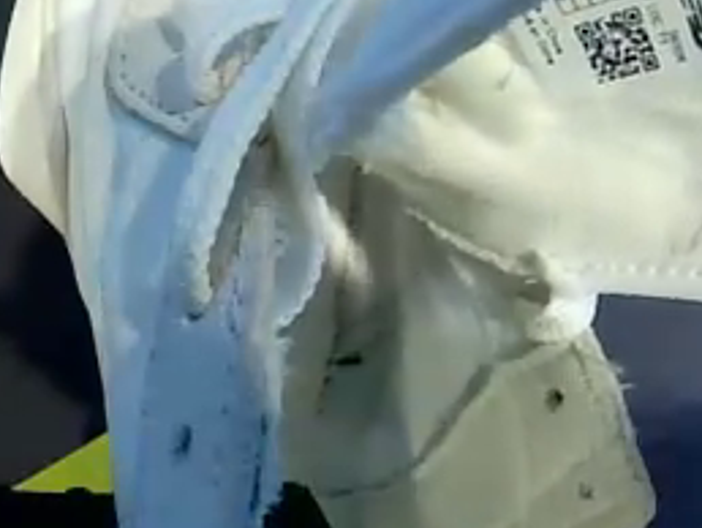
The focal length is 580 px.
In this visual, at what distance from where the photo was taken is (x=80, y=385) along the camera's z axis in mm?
212

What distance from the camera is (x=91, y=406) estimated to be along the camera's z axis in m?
0.214

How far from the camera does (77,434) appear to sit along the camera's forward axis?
0.214m

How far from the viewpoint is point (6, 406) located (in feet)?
0.671

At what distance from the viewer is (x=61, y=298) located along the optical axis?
0.686ft

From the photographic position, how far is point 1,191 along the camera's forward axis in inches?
7.83

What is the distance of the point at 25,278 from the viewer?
20.4 cm
